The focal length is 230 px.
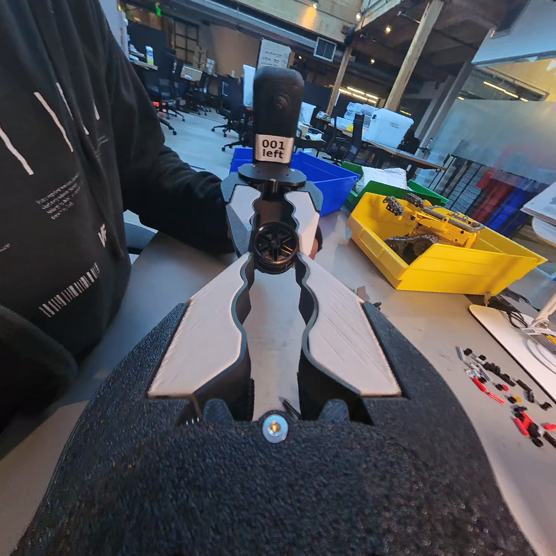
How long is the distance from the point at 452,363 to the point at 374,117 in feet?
14.79

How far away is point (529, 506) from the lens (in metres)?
0.19

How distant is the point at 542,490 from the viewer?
20.4 centimetres

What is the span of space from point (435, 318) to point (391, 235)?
261mm

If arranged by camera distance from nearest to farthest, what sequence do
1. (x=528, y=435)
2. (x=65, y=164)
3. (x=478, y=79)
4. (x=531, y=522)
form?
(x=65, y=164)
(x=531, y=522)
(x=528, y=435)
(x=478, y=79)

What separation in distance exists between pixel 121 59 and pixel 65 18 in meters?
0.12

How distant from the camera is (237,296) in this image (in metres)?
0.10

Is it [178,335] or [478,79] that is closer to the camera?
[178,335]

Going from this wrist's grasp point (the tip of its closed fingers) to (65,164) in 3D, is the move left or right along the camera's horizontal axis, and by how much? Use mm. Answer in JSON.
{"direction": "left", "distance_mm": 145}

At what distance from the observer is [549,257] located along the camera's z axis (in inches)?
149.08

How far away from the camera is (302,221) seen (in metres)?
0.18

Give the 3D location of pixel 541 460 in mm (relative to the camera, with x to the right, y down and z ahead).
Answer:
(256, 177, 226)

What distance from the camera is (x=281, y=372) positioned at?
0.23 m

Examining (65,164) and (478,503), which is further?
(65,164)

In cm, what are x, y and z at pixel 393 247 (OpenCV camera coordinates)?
(24.2, -6.4, 48.7)

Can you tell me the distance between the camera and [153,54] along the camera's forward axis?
141.92 inches

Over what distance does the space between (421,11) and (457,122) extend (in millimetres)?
2058

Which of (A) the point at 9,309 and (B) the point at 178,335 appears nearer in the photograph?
(B) the point at 178,335

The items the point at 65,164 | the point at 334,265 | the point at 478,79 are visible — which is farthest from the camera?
the point at 478,79

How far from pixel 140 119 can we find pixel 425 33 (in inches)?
230.68

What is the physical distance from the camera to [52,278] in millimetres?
152

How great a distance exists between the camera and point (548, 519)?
0.19 meters

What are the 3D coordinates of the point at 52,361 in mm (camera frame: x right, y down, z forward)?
(-143, 53, 147)

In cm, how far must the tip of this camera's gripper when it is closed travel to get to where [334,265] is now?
29.2

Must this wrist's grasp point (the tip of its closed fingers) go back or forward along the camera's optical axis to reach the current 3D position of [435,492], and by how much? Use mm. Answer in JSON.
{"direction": "back", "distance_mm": 110}

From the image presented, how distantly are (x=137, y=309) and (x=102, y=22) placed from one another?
28.6 cm

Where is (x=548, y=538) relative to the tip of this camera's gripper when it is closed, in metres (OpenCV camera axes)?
(0.206, 0.212, 0.025)
